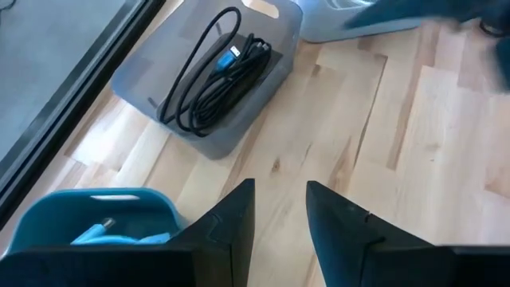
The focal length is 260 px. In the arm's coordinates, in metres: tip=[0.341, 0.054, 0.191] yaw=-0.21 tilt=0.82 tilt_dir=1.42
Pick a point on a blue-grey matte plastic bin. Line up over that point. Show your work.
Blue-grey matte plastic bin: pixel (72, 210)
Where the gripper would land: (278, 243)
Gap right in the picture ≈ -0.202 m
Gap up in the picture ≈ 0.025 m
Picture right, in the arm's axes = (cos(yaw), sin(yaw)) = (cos(-0.21), sin(-0.21)) = (0.978, -0.208)
Picture up, in the arm's axes = (-sin(yaw), cos(yaw)) = (0.208, 0.978)
Move = gap right × picture right + gap up × picture up = -0.202 × (0.978, -0.208) + 0.025 × (0.208, 0.978) = (-0.192, 0.066) m
Goal = tip + move = (0.341, 0.054) + (-0.192, 0.066) = (0.149, 0.120) m
Length of the move = √((-0.192)² + 0.066²) = 0.203 m
Lined up already (within 0.02 m)? 0.203 ≥ 0.02, so no
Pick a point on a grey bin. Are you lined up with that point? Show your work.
Grey bin: pixel (146, 74)
Where the gripper would land: (278, 243)
Gap right in the picture ≈ -0.165 m
Gap up in the picture ≈ 0.202 m
Picture right, in the arm's axes = (cos(yaw), sin(yaw)) = (cos(-0.21), sin(-0.21)) = (0.978, -0.208)
Picture up, in the arm's axes = (-sin(yaw), cos(yaw)) = (0.208, 0.978)
Move = gap right × picture right + gap up × picture up = -0.165 × (0.978, -0.208) + 0.202 × (0.208, 0.978) = (-0.119, 0.232) m
Goal = tip + move = (0.341, 0.054) + (-0.119, 0.232) = (0.222, 0.286) m
Length of the move = √((-0.119)² + 0.232²) = 0.261 m
Lined up (within 0.02 m)? 0.261 ≥ 0.02, so no
